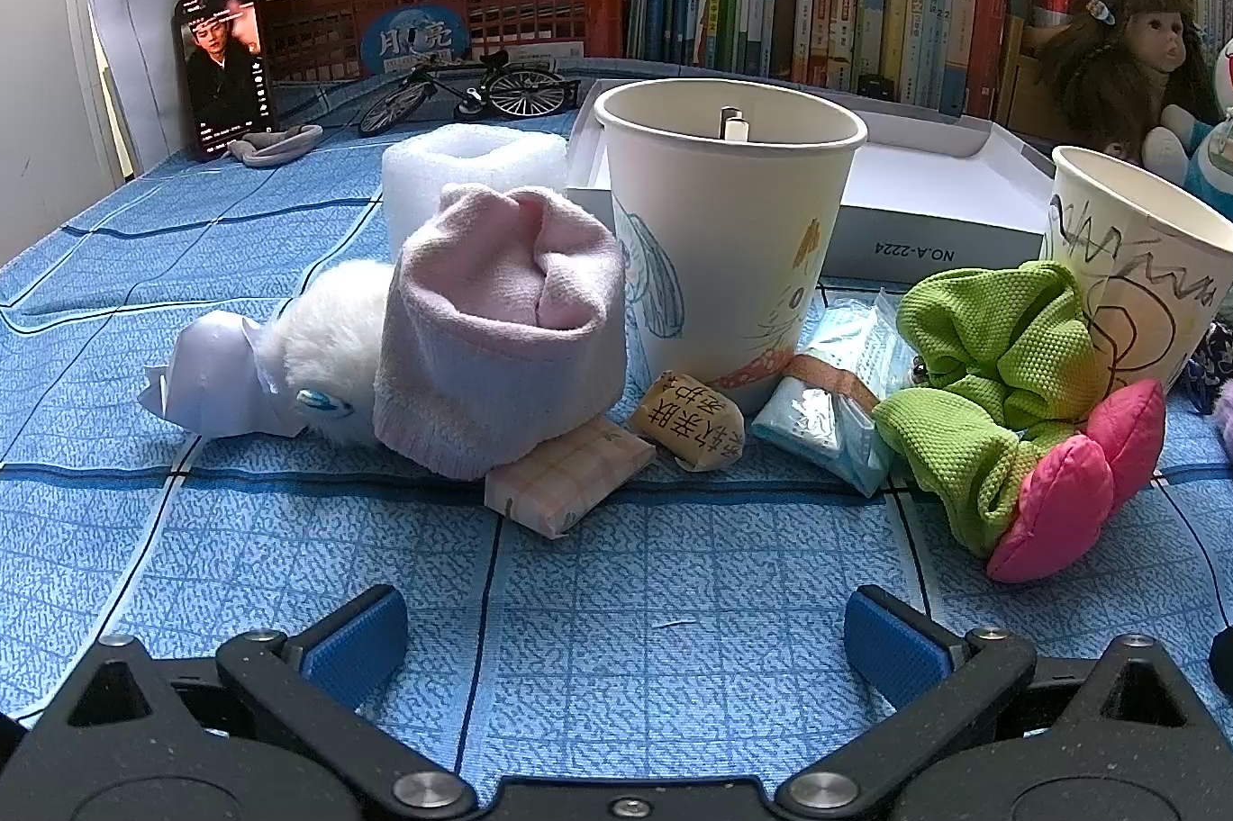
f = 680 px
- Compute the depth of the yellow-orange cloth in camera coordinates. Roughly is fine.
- This image doesn't seem to have a yellow-orange cloth in it.
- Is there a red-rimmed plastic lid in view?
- Nope.
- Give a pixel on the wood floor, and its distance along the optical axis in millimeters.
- I can't see the wood floor here.
- At which pixel can you see the white fluffy toy, and how far away, in millimeters?
- (338, 352), 173mm
- Give a pixel on a pink bow, and its distance along the optical axis in millimeters.
- (1076, 487), 134mm
